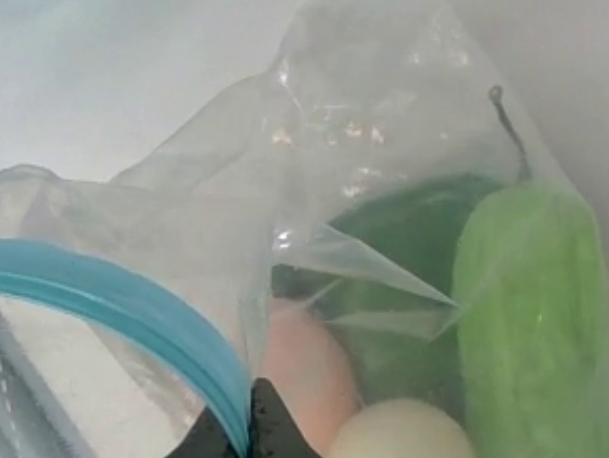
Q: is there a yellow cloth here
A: no
